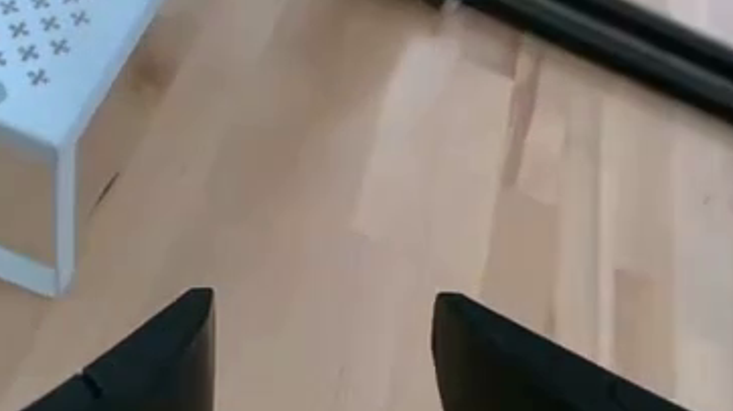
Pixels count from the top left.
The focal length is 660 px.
Operator: Estimate how far the surface at column 699, row 195 lies from the surface at column 21, row 88 in the physical scene.
[1] 89.4 centimetres
[2] 28.6 centimetres
[3] 50.5 centimetres
Robot: 3
Operator: depth of the surface at column 114, row 288
[1] 34.0 centimetres
[2] 17.2 centimetres
Robot: 1
Operator: Need depth of the surface at column 284, row 264 from the camera.
[1] 84.7 centimetres
[2] 409.7 centimetres
[3] 186.3 centimetres
[4] 38.5 centimetres
Robot: 4
Operator: the surface at column 456, row 213 further from lens than the surface at column 21, row 88
[1] Yes
[2] No
Robot: 1
Operator: From where this photo was taken, how far away is the surface at column 699, row 195?
[1] 27.1 centimetres
[2] 54.9 centimetres
Robot: 2
Operator: What's the range from the camera to the surface at column 723, row 112?
[1] 60.1 centimetres
[2] 104.2 centimetres
Robot: 1
Operator: Tell me the distance from the viewpoint to the surface at column 199, row 136.
[1] 66.5 centimetres
[2] 40.5 centimetres
[3] 109.1 centimetres
Robot: 2
